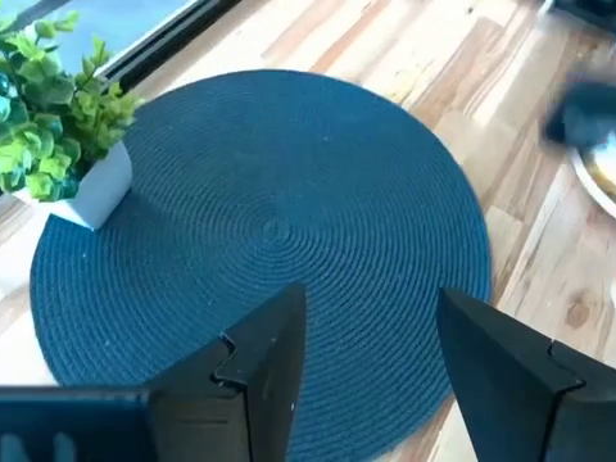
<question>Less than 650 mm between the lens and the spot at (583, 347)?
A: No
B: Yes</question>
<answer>B</answer>
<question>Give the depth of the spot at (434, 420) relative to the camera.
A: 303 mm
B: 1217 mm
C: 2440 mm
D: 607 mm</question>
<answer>A</answer>
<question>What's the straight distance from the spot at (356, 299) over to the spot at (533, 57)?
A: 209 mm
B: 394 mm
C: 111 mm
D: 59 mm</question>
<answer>B</answer>
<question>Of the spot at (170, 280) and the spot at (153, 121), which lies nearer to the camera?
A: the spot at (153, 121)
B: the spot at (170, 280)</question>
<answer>B</answer>
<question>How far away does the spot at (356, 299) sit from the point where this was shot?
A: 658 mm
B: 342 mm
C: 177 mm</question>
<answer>B</answer>
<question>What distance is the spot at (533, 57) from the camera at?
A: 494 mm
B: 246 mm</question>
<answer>A</answer>
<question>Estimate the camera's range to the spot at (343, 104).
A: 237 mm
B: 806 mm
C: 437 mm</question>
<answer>C</answer>
